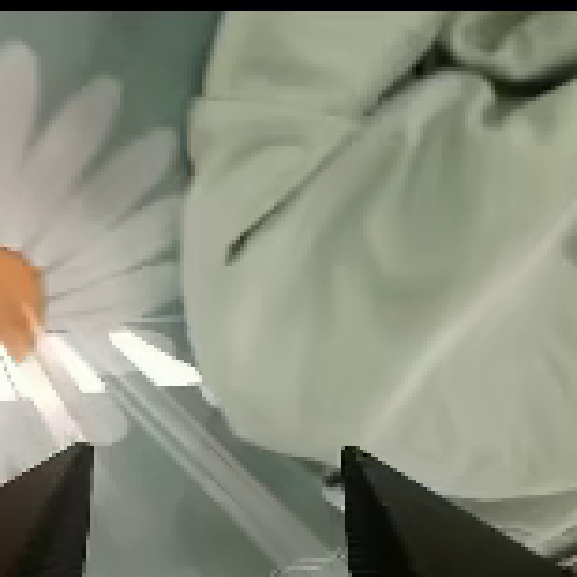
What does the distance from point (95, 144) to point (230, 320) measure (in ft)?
0.227

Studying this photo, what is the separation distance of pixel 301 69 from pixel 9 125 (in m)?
0.079

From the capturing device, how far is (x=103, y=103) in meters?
0.195

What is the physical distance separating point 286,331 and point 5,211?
0.321ft

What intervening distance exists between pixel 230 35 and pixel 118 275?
62 millimetres

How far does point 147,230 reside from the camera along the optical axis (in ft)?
0.712

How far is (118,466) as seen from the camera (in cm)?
24.5

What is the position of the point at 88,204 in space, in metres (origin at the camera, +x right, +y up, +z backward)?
(-0.045, 0.019, -0.202)

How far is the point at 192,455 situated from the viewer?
26.5 cm

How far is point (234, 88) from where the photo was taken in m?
0.218

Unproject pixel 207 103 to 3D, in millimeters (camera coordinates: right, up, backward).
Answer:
(-19, 44, -214)

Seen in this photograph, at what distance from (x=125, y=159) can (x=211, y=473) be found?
11.2 centimetres

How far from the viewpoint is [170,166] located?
0.703 feet

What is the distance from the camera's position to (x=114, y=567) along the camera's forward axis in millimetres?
263

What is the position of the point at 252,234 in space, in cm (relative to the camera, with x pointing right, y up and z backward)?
(-1.0, 1.5, -24.2)

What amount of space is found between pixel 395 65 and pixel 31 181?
108 mm

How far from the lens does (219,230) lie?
232 mm

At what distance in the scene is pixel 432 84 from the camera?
0.259 m
